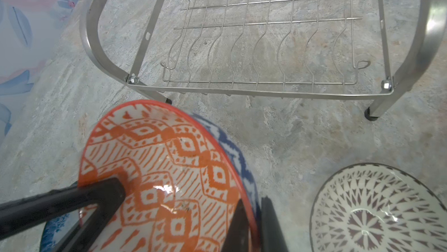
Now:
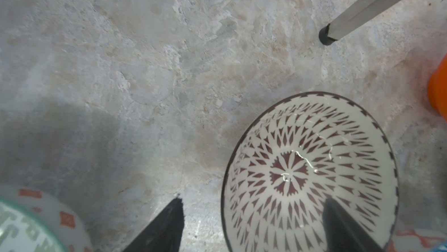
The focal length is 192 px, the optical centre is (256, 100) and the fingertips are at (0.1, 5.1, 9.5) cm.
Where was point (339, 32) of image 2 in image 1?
[379, 110]
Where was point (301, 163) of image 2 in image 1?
[374, 220]
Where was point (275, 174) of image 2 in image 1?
[352, 230]
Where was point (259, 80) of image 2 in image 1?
[325, 156]
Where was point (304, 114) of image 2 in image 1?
[361, 178]
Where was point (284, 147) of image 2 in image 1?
[355, 206]
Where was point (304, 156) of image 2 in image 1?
[375, 214]
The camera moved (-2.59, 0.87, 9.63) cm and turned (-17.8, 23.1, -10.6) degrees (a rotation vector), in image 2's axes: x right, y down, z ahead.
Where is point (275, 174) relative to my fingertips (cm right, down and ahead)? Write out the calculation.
In image 1: (352, 230)
Lens distortion: small, but non-square pixels can throw off triangulation
Estimated depth ~ 16.3 cm
Right of the camera ~ 1.6 cm
Down from the camera ~ 5.9 cm
Offset = (right, down, depth) - fingertips = (1.6, 5.9, 16.3) - (0.1, 5.1, 9.5) = (1.5, 0.8, 6.8) cm
Between the fingers? no
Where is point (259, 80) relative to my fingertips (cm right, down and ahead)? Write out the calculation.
In image 1: (325, 156)
Lens distortion: small, but non-square pixels can throw off triangulation
Estimated depth ~ 17.2 cm
Right of the camera = (x - centre x) * depth / focal length = (259 - 256) * 17.2 / 192 = 0.3 cm
Down from the camera = (y - centre y) * depth / focal length = (80 - 100) * 17.2 / 192 = -1.8 cm
Offset = (right, down, depth) - fingertips = (0.3, -1.8, 17.2) - (0.1, 5.1, 9.5) = (0.2, -6.9, 7.7) cm
Between the fingers? no
